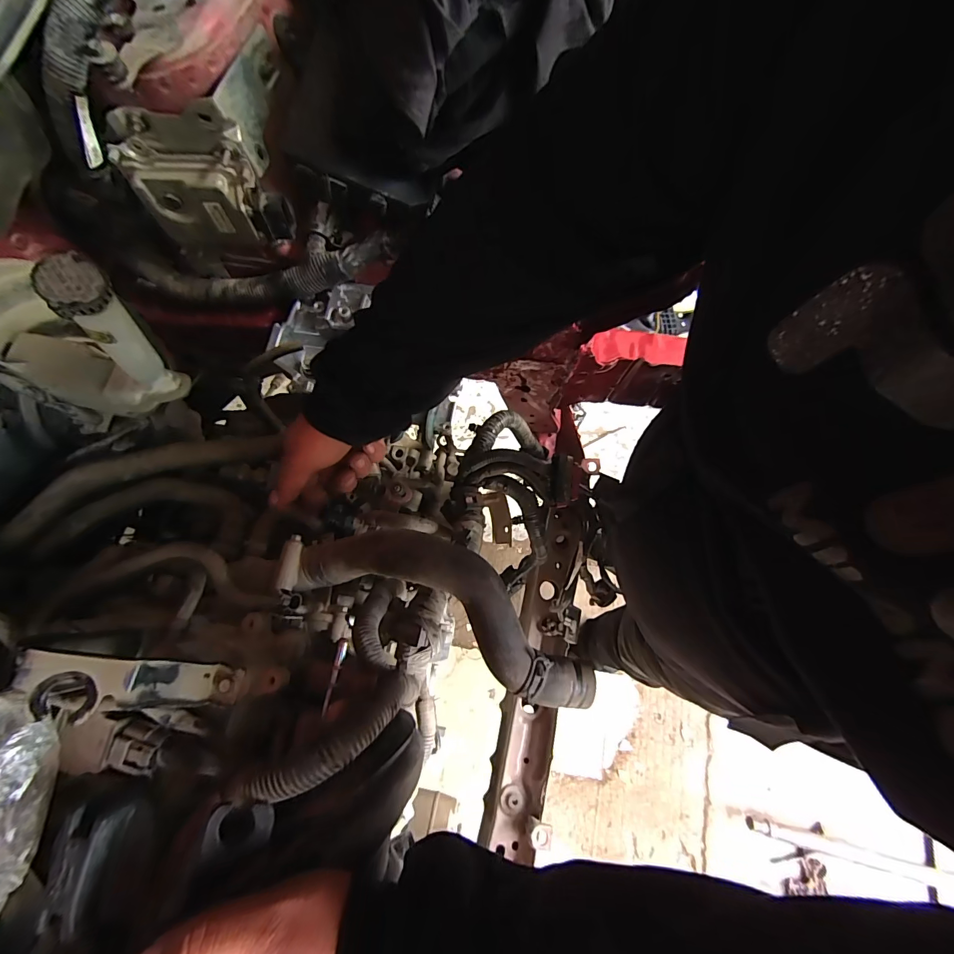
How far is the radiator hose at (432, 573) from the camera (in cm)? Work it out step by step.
Endpoints: (285, 553), (591, 704)
True span ≈ 31.1 cm
Span in pixels = sqrt((591 - 285)^2 + (704 - 553)^2) = 341 px
Focal length ≈ 410 px
Depth = focal length * true span / span in pixels = 410 * 31.1 / 341 = 37.4 cm
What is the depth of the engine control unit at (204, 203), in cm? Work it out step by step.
Endpoints: (110, 149), (269, 255)
True span ≈ 22.0 cm
Span in pixels = sqrt((269 - 110)^2 + (255 - 149)^2) = 191 px
Depth = focal length * true span / span in pixels = 410 * 22.0 / 191 = 47.2 cm
